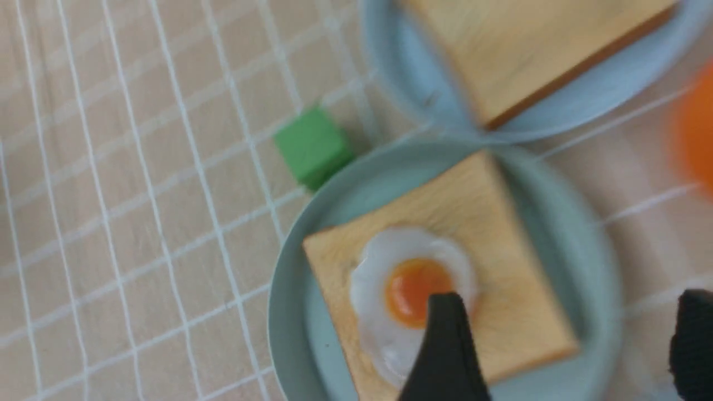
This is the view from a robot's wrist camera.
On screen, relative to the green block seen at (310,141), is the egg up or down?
Down.

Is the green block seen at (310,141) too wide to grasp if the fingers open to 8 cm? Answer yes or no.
No.

